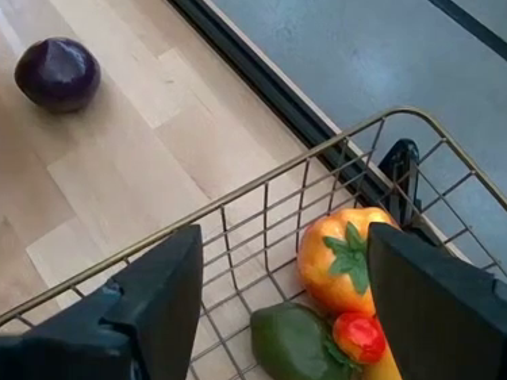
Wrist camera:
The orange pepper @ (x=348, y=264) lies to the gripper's right.
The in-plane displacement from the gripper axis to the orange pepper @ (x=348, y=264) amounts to 60 mm right and 102 mm down.
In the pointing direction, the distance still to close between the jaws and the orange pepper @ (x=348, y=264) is 160 mm.
